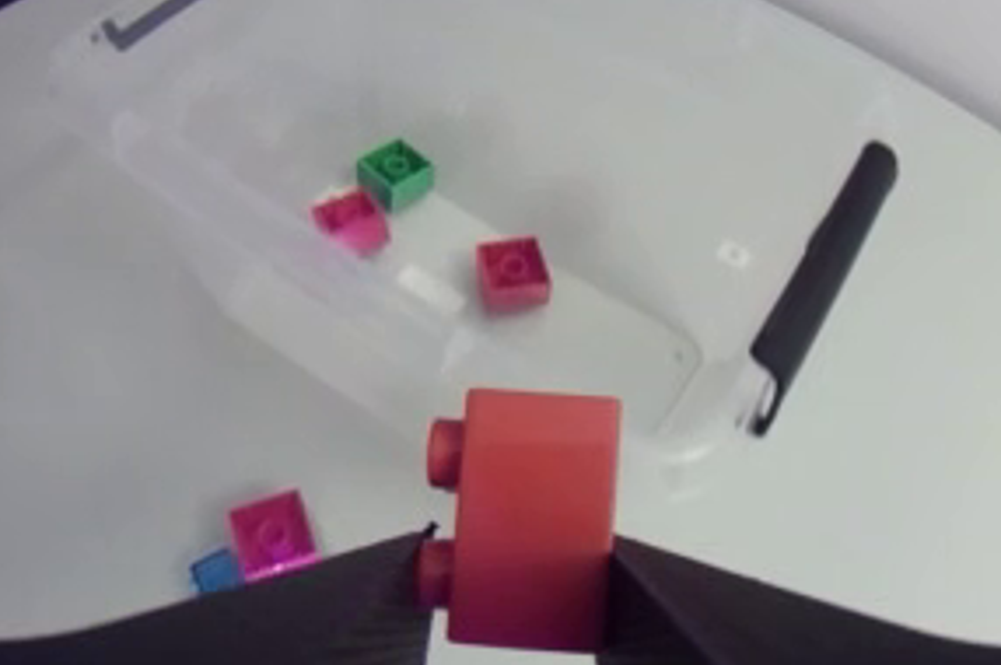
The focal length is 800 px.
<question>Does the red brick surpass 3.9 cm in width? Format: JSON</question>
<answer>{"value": false}</answer>
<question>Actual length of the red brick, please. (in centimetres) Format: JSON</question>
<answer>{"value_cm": 3.4}</answer>
